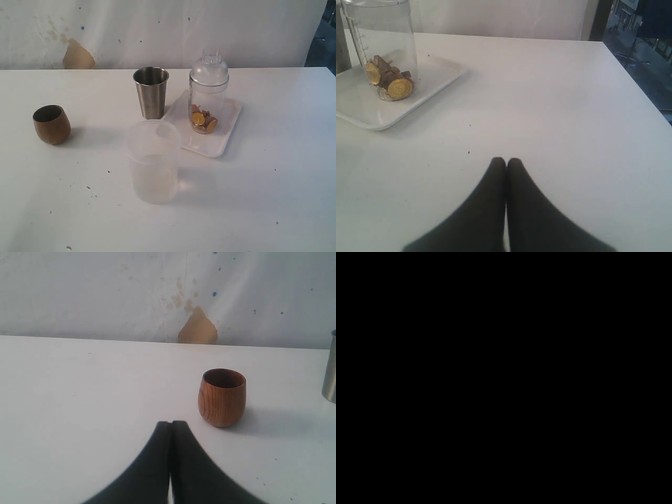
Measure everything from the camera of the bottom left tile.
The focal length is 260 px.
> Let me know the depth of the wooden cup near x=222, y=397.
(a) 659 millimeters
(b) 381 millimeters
(b) 381 millimeters
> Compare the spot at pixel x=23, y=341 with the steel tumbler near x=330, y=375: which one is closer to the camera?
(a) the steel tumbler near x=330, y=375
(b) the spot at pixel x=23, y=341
(a) the steel tumbler near x=330, y=375
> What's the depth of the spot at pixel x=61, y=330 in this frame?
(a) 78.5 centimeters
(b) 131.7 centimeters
(a) 78.5 centimeters
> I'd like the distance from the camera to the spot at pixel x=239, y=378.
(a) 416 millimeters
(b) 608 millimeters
(a) 416 millimeters
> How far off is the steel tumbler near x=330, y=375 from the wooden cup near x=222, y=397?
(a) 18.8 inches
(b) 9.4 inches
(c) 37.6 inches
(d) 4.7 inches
(b) 9.4 inches
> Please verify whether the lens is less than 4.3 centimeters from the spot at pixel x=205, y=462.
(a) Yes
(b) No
(b) No
